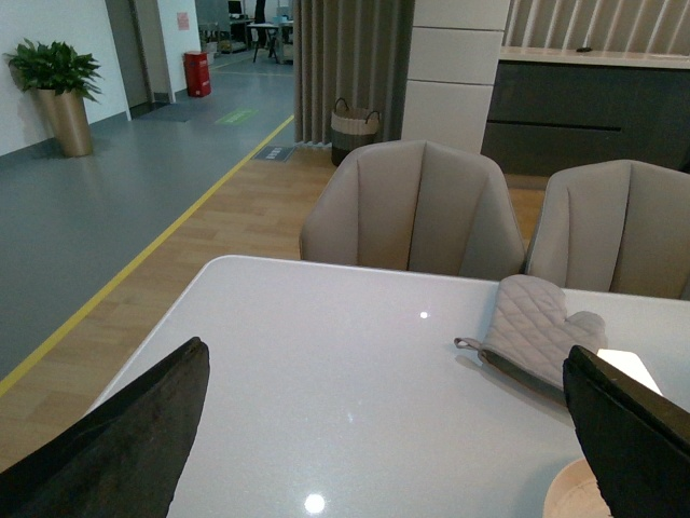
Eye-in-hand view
- the plate at 574,496 distance to camera: 414 mm
- shift to point the fingers at the plate at 574,496: 214 mm to the right, 332 mm down
